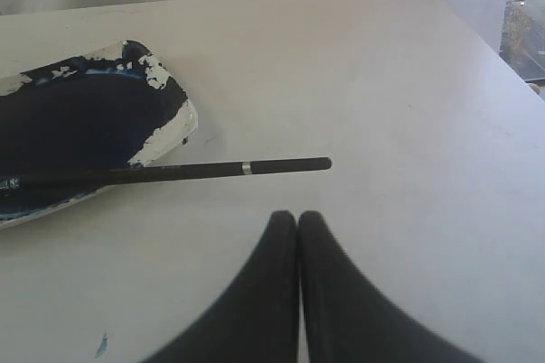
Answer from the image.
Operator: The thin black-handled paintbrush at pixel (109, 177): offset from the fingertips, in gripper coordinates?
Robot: left by 0.131 m / down by 0.077 m / forward by 0.198 m
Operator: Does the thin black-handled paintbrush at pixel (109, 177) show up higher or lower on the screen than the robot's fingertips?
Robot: higher
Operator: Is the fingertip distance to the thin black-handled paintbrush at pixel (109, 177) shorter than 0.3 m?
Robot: yes
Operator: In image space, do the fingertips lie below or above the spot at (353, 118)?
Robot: below
